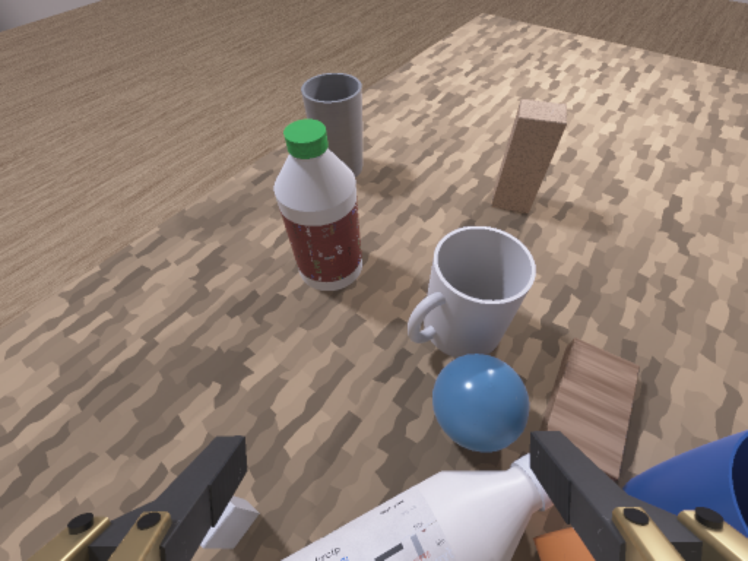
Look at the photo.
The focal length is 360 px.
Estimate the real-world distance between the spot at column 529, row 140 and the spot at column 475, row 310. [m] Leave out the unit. 0.201
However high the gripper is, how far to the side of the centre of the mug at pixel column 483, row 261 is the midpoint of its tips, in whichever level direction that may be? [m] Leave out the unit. 0.160
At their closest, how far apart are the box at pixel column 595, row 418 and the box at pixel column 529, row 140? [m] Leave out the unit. 0.168
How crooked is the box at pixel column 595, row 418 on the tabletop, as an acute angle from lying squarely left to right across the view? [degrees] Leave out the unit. 59
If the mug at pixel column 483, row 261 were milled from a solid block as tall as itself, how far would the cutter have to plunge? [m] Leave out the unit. 0.087
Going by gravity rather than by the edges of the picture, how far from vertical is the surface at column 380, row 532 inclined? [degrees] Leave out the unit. 54
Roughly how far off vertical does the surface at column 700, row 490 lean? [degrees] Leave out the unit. 1
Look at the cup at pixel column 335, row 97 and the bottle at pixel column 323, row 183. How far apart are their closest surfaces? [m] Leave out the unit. 0.098
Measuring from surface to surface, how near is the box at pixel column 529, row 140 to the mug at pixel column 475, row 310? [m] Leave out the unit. 0.127
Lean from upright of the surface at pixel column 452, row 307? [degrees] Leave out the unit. 1
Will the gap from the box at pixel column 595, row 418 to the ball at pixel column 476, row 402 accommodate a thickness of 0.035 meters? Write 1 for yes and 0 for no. 0
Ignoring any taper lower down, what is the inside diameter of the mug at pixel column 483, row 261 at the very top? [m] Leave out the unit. 0.067
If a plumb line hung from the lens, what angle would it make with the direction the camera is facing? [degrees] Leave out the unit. 36
